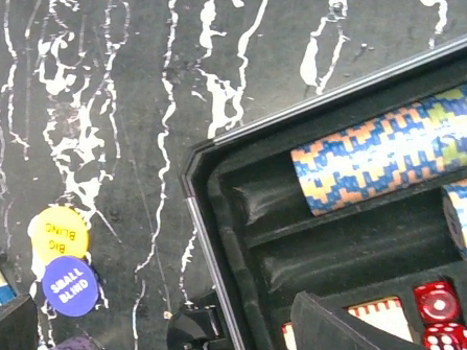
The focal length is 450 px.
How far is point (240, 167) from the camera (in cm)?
26.0
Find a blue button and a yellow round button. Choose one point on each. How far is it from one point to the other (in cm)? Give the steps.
Blue button: at (71, 289), depth ≈ 34.2 cm
Yellow round button: at (62, 231), depth ≈ 34.3 cm
Gap across the image ≈ 4.5 cm
Depth gap = 34.3 − 34.2 = 0.1 cm
Distance = √(gap across the image² + depth gap²) = √(4.5² + 0.1²) = 4.5 cm
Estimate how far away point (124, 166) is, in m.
0.32
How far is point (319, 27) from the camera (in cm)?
27.1
